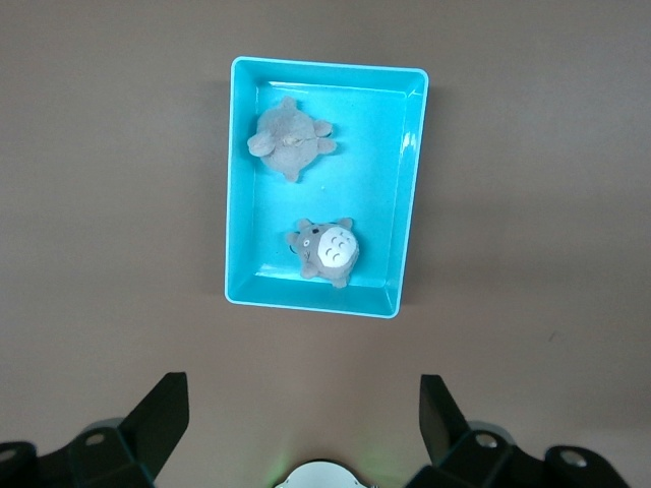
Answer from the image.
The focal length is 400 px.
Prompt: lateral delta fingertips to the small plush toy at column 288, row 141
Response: Left: 4.6 centimetres.

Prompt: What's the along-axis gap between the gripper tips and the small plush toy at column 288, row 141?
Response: 40.0 centimetres.

